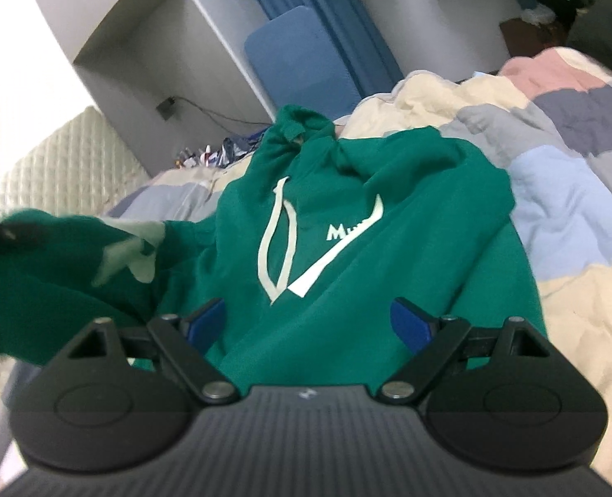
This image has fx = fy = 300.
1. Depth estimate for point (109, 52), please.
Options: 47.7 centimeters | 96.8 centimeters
96.8 centimeters
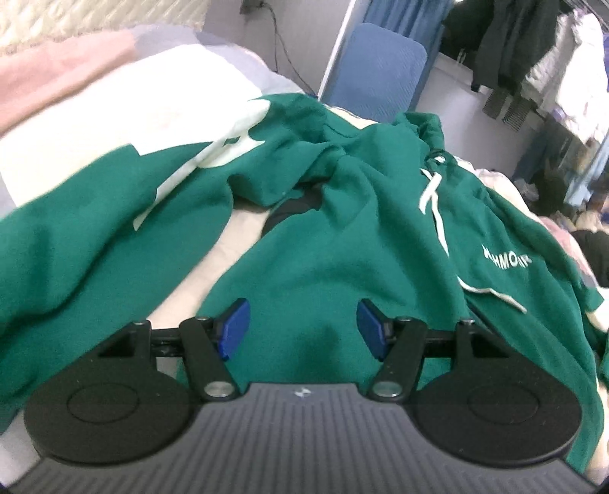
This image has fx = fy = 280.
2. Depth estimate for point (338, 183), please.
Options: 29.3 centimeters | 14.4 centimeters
29.3 centimeters
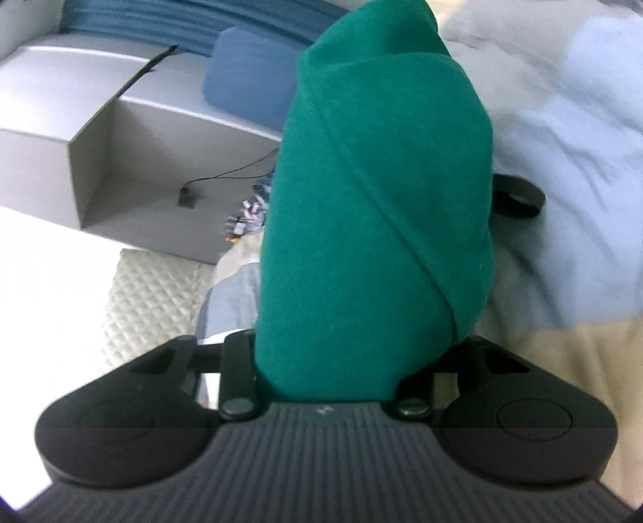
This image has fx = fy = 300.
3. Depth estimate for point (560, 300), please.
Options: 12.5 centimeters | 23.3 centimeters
12.5 centimeters
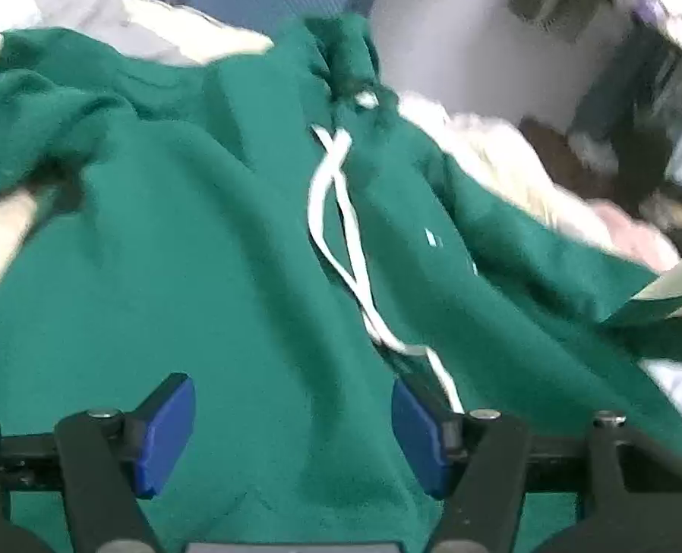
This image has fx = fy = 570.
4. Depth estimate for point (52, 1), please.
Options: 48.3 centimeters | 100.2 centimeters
48.3 centimeters
